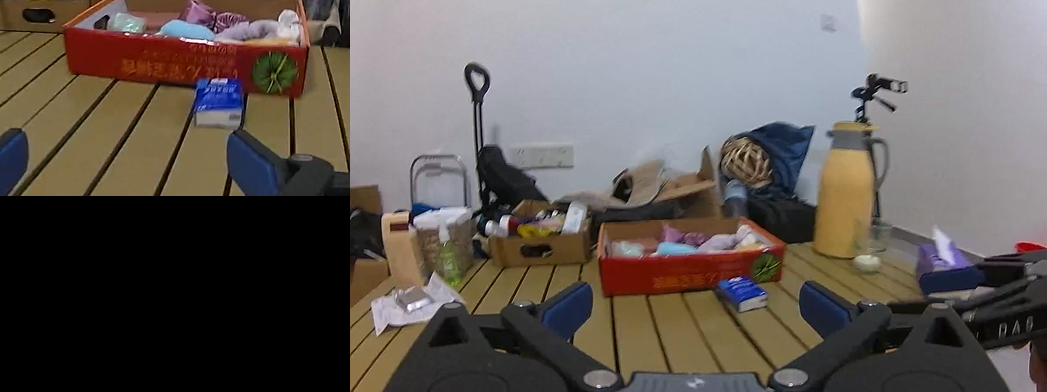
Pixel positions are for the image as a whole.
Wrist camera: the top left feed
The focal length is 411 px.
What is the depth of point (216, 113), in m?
0.430
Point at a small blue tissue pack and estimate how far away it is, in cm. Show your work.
Position in the image: (219, 103)
Opposite edges: (194, 100), (244, 106)
Span in the image = sqrt((244 - 194)^2 + (106 - 100)^2) = 50 px
Real span: about 5.6 cm
Depth = focal length * real span / span in the image = 411 * 5.6 / 50 = 46.0 cm
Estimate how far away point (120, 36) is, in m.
0.533
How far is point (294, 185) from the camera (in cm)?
8.3
